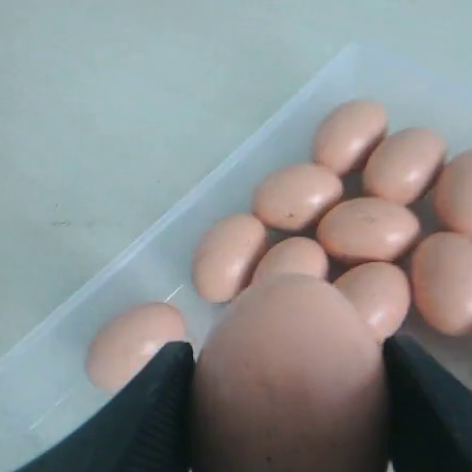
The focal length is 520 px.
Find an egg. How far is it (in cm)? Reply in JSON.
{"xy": [289, 412], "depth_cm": 9.1}
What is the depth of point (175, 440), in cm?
10.0
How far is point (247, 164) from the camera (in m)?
0.321
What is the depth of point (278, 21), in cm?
45.3
